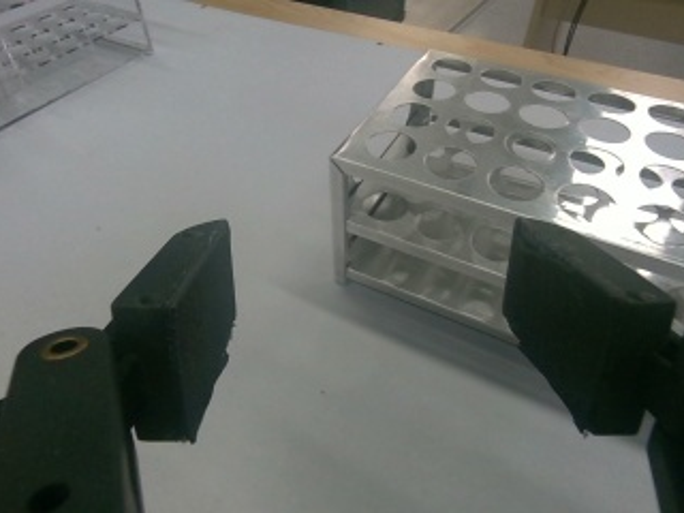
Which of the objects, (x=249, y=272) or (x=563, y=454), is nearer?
(x=563, y=454)

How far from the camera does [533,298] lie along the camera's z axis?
0.09 metres

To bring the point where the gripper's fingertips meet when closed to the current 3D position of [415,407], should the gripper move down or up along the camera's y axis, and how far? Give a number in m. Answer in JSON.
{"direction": "down", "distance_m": 0.050}

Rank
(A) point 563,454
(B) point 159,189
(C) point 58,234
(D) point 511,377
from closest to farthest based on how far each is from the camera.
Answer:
(A) point 563,454
(D) point 511,377
(C) point 58,234
(B) point 159,189

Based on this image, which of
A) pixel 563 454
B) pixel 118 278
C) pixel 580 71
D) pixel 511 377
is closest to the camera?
pixel 563 454

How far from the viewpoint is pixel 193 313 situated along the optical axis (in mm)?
78

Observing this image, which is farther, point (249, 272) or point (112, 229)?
point (112, 229)

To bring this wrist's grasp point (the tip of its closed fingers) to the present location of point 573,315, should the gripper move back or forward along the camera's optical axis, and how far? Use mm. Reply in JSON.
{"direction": "back", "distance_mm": 30}

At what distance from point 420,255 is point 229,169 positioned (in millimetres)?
152

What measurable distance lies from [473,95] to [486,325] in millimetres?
99

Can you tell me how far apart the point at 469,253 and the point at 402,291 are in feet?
0.14

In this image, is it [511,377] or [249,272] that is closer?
[511,377]

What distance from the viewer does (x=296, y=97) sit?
343mm

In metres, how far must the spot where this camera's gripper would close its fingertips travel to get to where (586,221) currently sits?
0.08

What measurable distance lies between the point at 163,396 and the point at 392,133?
0.14 m

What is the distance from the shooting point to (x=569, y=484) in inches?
6.40

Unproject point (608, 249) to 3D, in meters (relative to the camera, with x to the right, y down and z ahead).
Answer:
(0.081, -0.002, 0.142)

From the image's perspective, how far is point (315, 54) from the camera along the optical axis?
0.39 metres

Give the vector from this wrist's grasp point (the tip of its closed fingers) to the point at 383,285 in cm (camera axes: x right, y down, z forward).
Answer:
(1.1, 0.4, 9.8)

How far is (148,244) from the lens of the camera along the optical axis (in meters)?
0.24

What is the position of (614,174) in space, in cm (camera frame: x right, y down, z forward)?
(9.4, -2.9, 16.1)

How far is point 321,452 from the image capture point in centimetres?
17.0

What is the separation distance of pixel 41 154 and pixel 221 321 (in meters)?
0.28

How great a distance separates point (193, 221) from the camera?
25.3 cm

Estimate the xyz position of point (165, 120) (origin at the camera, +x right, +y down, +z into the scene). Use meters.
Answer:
(-0.123, -0.095, 0.322)

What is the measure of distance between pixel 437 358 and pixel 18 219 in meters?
0.24

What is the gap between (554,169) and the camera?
0.16 m
